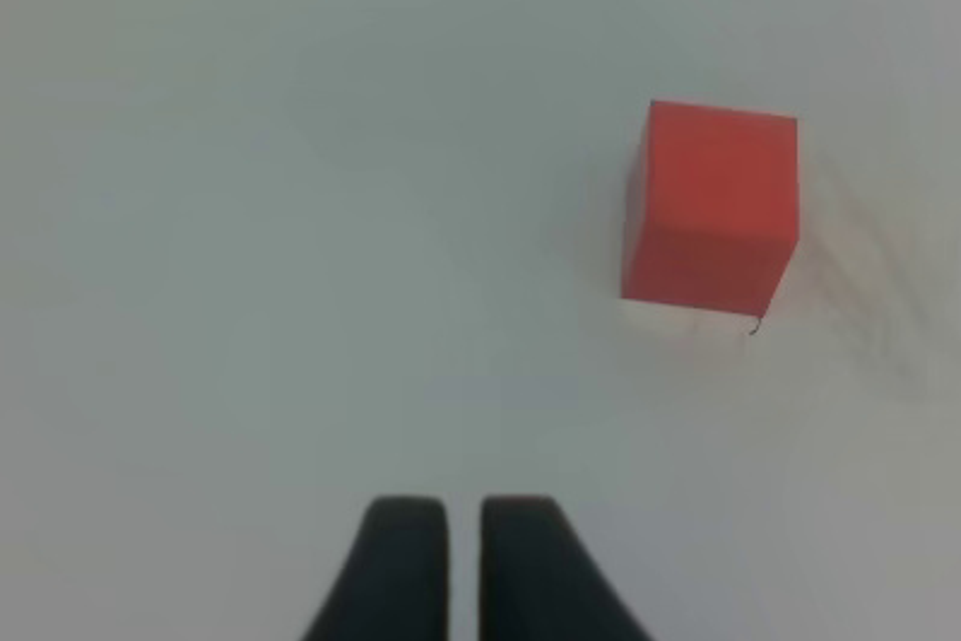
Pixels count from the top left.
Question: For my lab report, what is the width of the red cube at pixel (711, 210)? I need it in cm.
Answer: It's about 4.3 centimeters across.

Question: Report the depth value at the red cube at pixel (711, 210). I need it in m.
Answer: It's about 0.363 meters away.

